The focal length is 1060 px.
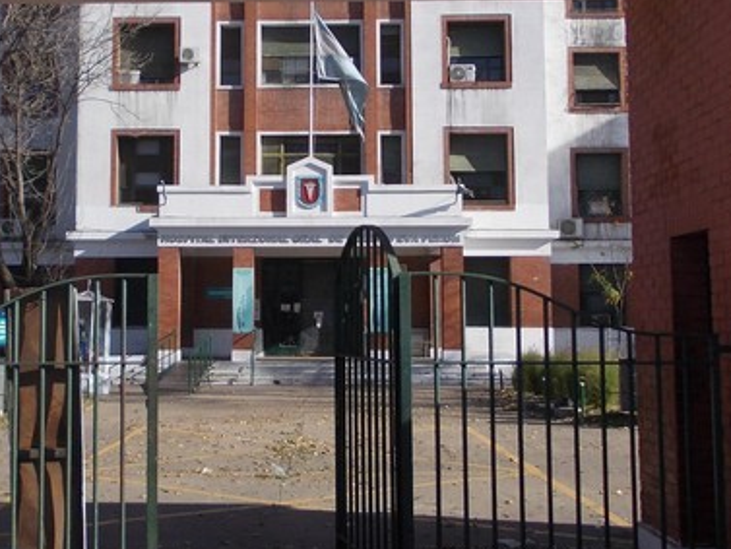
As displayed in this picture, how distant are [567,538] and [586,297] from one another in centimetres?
2292

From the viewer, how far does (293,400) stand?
71.3 ft

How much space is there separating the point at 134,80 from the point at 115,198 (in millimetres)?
3466

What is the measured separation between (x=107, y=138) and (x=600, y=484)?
2062cm

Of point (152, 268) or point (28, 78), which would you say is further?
point (152, 268)

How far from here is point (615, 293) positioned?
2738 cm

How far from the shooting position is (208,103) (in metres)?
29.5

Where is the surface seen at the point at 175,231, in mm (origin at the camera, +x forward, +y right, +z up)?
(27426, -4973, 1116)

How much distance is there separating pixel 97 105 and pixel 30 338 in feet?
79.8

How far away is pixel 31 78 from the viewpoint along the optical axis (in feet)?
64.8

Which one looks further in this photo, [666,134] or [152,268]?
[152,268]

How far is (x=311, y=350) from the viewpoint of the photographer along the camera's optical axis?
29820 millimetres

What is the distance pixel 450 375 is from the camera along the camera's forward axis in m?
25.2

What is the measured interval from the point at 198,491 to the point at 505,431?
6.94 metres

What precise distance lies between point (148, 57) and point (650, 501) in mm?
24122

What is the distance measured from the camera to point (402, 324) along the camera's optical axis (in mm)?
5860

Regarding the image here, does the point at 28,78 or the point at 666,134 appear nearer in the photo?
the point at 666,134

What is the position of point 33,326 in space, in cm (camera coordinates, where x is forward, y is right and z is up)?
(607, -193, -31)

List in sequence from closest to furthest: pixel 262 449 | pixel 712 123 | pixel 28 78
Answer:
pixel 712 123 → pixel 262 449 → pixel 28 78

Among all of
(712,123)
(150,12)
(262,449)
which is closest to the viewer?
(712,123)

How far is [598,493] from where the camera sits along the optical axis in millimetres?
11450

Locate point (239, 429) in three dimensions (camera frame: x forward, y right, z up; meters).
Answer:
(16.73, -1.99, -2.44)

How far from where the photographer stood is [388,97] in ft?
98.7
